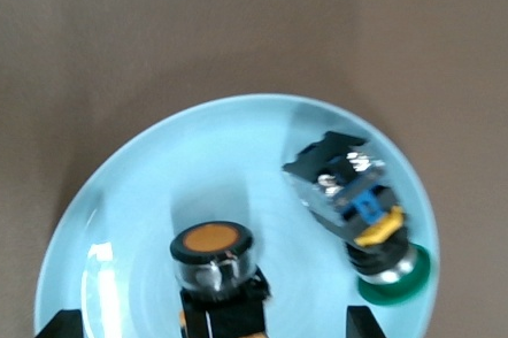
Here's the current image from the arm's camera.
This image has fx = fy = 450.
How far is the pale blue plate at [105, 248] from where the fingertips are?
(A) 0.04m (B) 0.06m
B
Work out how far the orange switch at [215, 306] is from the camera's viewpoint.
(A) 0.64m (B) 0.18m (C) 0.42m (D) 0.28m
B
